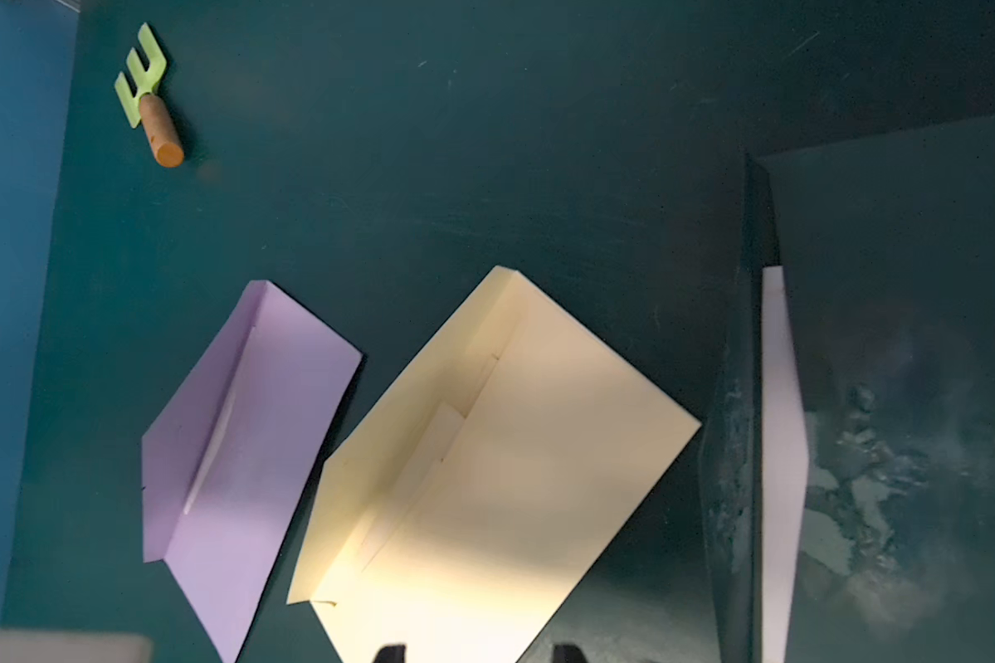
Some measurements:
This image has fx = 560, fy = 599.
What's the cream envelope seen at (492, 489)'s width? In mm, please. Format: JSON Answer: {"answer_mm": 121}
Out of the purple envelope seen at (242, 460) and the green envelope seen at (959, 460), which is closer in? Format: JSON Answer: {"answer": "green envelope"}
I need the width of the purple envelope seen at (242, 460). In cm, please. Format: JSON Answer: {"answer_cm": 11.4}
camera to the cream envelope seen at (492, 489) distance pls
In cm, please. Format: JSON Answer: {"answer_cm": 27.6}
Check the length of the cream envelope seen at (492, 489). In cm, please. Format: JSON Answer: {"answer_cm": 22.2}
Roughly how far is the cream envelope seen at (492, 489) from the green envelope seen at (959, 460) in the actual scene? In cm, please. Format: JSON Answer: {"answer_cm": 17.7}
